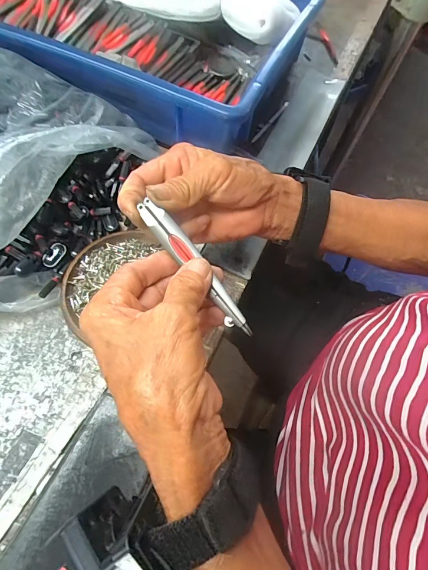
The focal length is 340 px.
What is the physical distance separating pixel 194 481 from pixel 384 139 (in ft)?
5.105

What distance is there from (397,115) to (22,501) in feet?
5.604

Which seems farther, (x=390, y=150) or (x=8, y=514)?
(x=390, y=150)

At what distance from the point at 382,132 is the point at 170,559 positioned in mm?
1595

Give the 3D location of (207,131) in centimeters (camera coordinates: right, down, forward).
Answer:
(-0.6, -14.6, 32.2)

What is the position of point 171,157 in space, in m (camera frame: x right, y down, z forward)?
(-0.030, -0.090, 0.239)

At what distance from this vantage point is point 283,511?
0.284 m

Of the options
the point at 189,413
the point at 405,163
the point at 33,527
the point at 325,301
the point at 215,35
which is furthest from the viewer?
the point at 405,163

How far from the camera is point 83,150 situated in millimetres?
299

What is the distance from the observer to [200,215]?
251 millimetres

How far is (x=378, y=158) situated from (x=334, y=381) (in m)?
1.334

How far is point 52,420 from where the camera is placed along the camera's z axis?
0.821 feet

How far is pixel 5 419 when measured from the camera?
0.818ft

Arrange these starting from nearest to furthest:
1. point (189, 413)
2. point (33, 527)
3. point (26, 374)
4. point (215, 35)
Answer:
point (189, 413) < point (33, 527) < point (26, 374) < point (215, 35)

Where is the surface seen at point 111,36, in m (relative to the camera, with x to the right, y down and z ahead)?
(-0.112, -0.271, 0.370)

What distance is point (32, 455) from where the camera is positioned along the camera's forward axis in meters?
0.240

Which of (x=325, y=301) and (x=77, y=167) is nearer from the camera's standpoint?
(x=77, y=167)

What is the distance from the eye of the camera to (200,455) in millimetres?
140

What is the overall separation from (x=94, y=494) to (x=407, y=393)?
20.8 cm

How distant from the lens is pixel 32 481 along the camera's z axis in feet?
0.762

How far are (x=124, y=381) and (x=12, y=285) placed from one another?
0.628 ft

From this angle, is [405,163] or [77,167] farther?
[405,163]

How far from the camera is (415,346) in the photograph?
213mm
